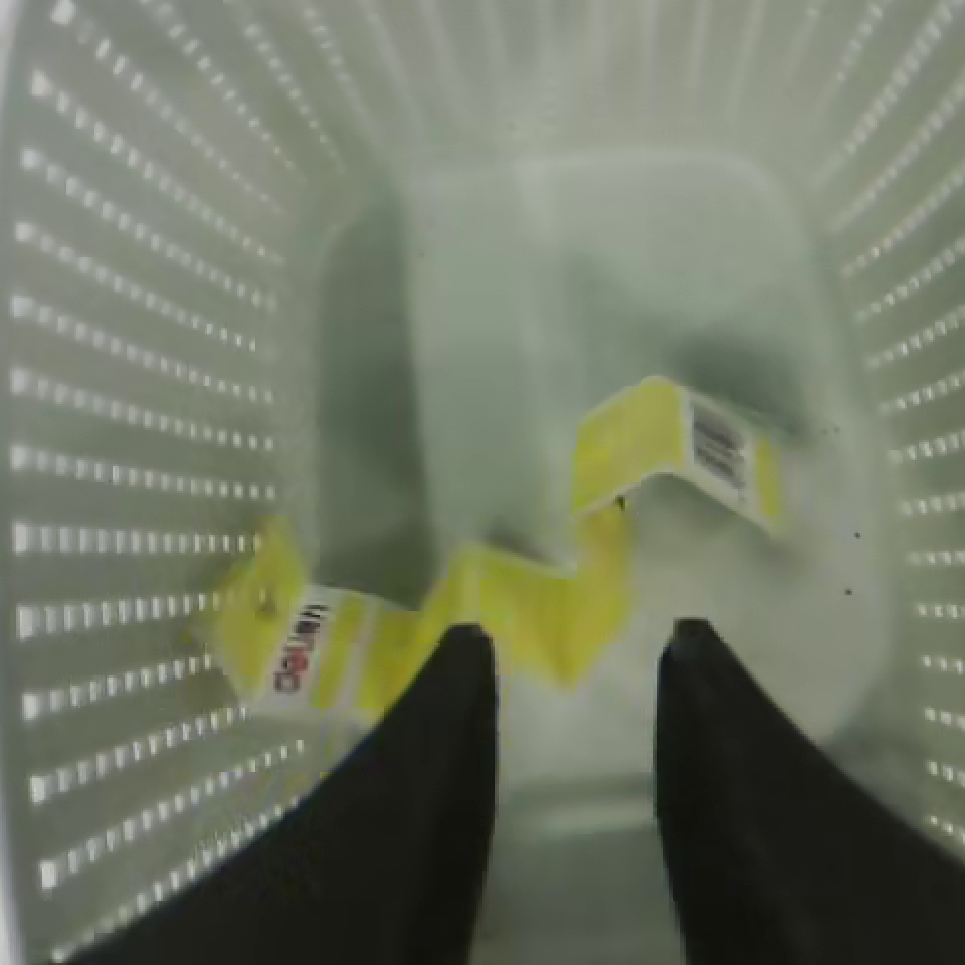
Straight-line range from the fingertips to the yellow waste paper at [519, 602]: 0.081 m.
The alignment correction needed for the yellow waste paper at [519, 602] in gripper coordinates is 0.009 m left and 0.039 m down.
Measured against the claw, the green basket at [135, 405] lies left.
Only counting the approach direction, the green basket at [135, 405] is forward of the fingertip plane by 0.067 m.
